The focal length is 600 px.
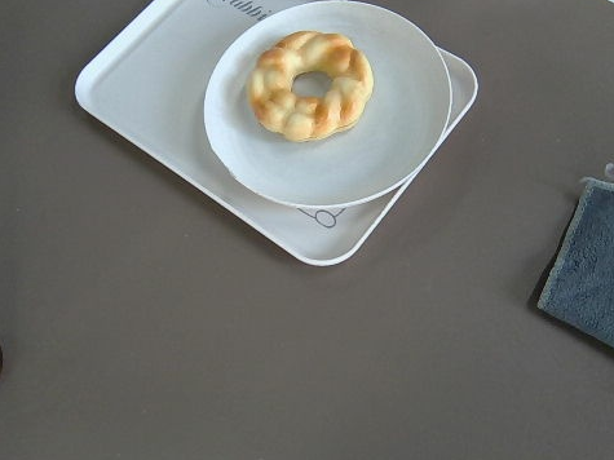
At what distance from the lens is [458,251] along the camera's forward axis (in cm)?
44.8

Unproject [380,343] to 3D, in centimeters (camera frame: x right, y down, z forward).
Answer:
(5.3, 8.1, 42.6)

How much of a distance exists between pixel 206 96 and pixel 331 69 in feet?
0.35

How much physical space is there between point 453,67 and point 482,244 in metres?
0.16

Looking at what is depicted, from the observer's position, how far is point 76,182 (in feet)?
1.69

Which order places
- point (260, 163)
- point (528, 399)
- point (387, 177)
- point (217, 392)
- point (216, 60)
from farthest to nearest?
point (216, 60)
point (260, 163)
point (387, 177)
point (217, 392)
point (528, 399)

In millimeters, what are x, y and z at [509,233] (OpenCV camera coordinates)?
(153, 3, 450)

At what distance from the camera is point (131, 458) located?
41.2 cm

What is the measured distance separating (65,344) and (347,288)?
219mm

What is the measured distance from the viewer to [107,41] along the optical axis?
577 mm

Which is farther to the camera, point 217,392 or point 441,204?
point 441,204

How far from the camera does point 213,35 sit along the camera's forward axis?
562mm

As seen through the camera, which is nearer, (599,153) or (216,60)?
(599,153)

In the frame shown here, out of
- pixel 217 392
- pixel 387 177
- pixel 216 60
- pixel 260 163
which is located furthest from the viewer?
pixel 216 60

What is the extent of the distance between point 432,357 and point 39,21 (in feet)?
1.62

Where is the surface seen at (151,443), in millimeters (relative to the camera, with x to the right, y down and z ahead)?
(-109, 151, 415)

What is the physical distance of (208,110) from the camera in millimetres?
498

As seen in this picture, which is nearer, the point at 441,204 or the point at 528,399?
the point at 528,399

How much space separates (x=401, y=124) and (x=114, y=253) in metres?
0.25

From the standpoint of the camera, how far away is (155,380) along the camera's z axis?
434 mm

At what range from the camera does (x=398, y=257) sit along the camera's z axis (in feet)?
1.48

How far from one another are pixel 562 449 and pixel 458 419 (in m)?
0.07

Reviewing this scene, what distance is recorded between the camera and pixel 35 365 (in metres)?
0.45
